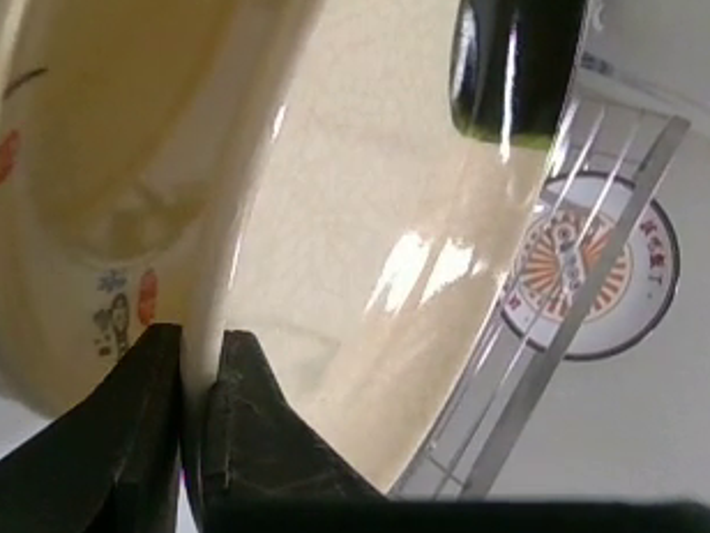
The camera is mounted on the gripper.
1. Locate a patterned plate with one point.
(91, 28)
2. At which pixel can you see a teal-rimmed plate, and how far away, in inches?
I'd need a view that shows the teal-rimmed plate, and this one doesn't.
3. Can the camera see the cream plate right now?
Yes.
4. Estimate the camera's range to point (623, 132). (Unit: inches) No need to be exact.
It's roughly 31 inches from the lens.
